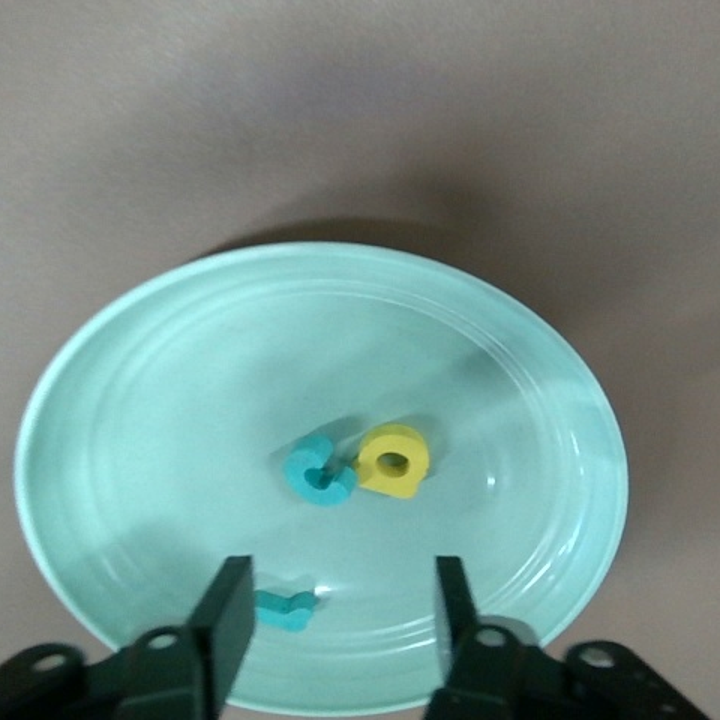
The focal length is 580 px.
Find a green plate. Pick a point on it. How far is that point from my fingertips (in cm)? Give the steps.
Where the fingertips would meet: pixel (343, 586), depth ≈ 16.4 cm
Green plate: pixel (165, 420), depth ≈ 19.3 cm
Ahead = object depth - fingertip depth = 19.3 - 16.4 = 2.9 cm
Right of the fingertips ≈ -6.1 cm
Down from the fingertips ≈ -4.4 cm
Straight-line distance = √(ahead² + right² + down²) = √(2.9² + (-6.1)² + (-4.4)²) = 8.1 cm
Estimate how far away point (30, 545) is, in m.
0.19
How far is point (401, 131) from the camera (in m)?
0.16
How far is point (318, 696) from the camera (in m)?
0.24
